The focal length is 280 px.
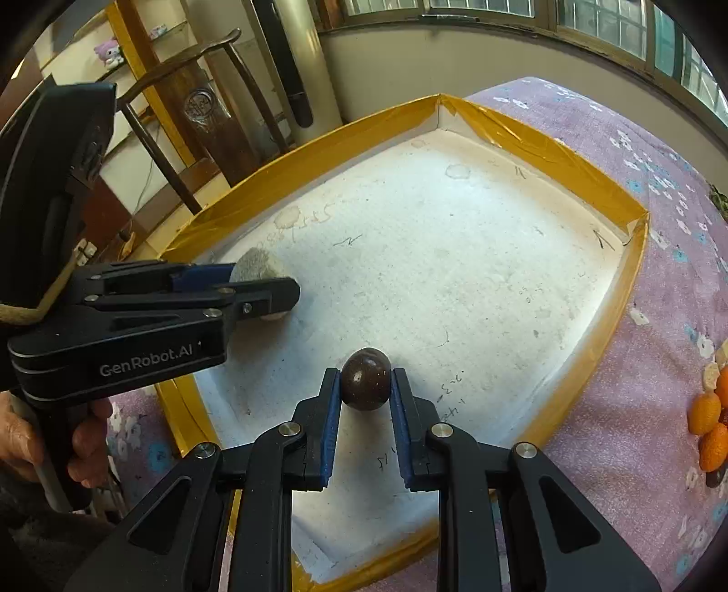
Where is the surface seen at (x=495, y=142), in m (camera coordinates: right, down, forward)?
(0.126, -0.152, 0.210)

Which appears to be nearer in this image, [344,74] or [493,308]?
[493,308]

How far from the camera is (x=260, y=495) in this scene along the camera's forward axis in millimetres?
52

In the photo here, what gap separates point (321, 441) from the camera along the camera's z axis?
3.04 inches

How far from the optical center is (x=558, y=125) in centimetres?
25.2

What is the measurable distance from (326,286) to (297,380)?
0.06 m

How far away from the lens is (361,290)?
0.17 metres

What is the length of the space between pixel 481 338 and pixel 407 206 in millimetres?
110

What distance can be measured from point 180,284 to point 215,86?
178.1cm

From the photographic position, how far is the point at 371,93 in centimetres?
140.7

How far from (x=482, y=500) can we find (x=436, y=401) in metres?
0.08

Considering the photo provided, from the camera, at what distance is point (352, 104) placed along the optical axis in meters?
1.59

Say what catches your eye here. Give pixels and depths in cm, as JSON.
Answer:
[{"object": "dark round fruit", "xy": [366, 379], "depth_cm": 11.2}]

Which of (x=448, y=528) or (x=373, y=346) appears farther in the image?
(x=373, y=346)

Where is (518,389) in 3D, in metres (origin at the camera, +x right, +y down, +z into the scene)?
(0.081, 0.044, 0.123)

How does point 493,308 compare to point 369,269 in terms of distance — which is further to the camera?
point 369,269

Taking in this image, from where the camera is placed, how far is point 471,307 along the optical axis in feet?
0.49

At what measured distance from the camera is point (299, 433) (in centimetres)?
7.7
